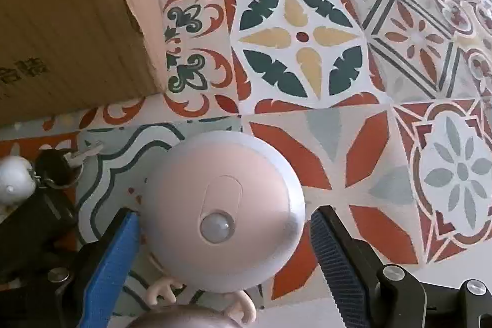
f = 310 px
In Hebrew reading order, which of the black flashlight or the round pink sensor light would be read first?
the round pink sensor light
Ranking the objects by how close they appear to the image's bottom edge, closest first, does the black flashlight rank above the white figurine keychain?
yes
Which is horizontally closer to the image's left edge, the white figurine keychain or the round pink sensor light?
the white figurine keychain
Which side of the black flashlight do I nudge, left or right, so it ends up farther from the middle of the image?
right
